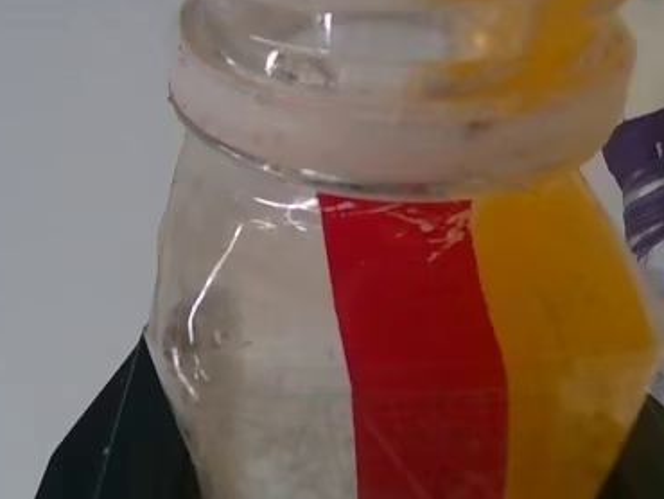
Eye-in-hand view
From the lens, the point at column 216, row 456 is about 2.5 inches away.
In camera coordinates, the point at column 663, row 218 has a depth of 17.0 inches.
The point at column 232, row 401 appears at a camera distance of 2.4 inches.
The depth of the point at column 235, row 460 is 2.5 inches.
